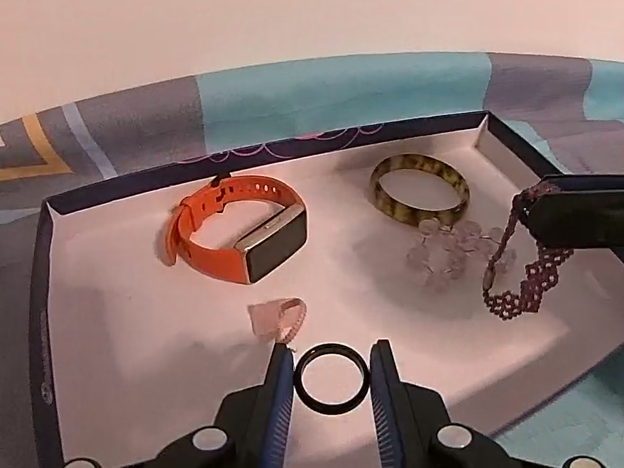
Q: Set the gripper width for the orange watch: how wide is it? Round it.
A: Somewhere near 7 centimeters.
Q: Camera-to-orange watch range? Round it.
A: 20 centimeters, roughly.
